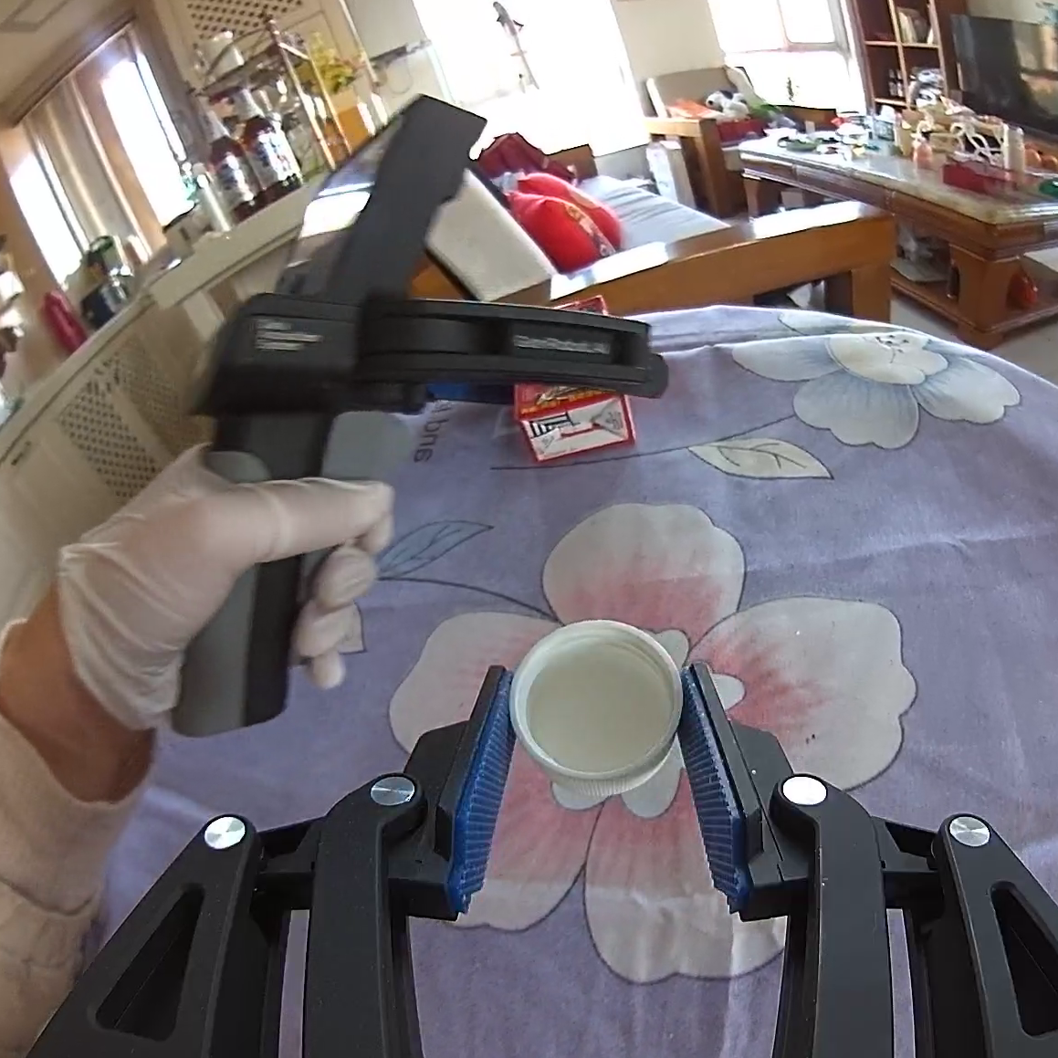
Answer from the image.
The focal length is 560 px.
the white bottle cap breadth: 3.5 centimetres
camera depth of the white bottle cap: 11.3 centimetres
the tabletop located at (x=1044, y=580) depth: 14.4 centimetres
